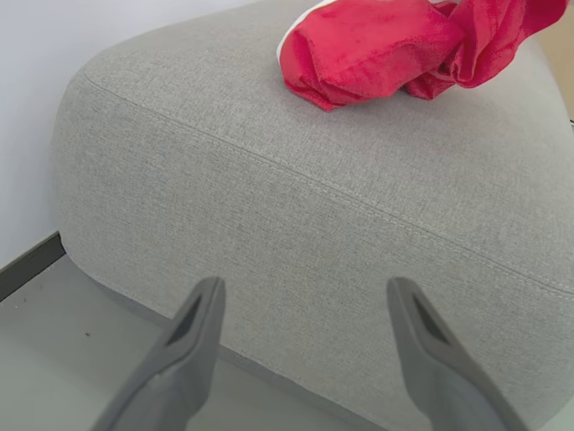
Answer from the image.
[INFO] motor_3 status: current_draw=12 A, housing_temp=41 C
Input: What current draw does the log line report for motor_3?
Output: The log reports a current draw of 12 A.
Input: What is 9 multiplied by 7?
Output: It is 63.
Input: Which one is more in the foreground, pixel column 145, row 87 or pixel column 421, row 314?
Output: pixel column 421, row 314
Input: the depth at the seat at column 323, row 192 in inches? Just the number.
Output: 12.0
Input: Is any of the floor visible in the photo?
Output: Yes, some of the grey floor is visible.
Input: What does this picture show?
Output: A crumpled red cloth with a bit of white at its edge lies on a grey upholstered piece of furniture, with two grey gripper fingers in the foreground.
